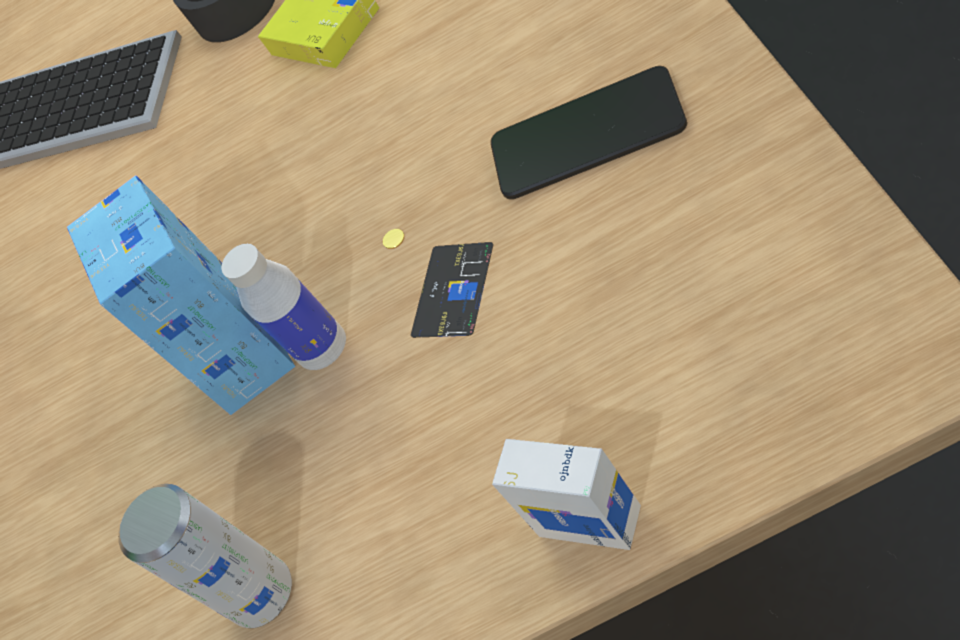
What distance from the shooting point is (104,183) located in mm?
1175

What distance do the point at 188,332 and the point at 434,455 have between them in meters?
0.20

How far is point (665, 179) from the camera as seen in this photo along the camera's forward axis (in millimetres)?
897

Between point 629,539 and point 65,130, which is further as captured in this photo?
point 65,130

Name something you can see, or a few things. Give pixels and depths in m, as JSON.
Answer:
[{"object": "box", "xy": [175, 296], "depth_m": 0.841}, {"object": "can", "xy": [204, 556], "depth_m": 0.745}]

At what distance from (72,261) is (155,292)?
341 millimetres

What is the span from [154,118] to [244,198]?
0.18 m

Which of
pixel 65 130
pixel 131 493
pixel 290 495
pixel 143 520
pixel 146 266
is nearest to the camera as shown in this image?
pixel 143 520

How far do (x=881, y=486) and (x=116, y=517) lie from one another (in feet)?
3.47

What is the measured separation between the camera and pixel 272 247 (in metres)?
1.03

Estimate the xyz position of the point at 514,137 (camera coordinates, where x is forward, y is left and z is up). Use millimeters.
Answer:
(972, -28, 151)

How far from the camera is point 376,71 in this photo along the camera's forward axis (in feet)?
3.62

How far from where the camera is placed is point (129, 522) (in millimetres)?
742

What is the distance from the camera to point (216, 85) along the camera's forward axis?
1.19m

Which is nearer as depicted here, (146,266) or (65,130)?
(146,266)

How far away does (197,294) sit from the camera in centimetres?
84.9

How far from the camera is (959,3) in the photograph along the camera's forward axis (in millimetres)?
1970

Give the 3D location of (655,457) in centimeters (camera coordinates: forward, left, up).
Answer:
(77.5, -11.5, -9.0)
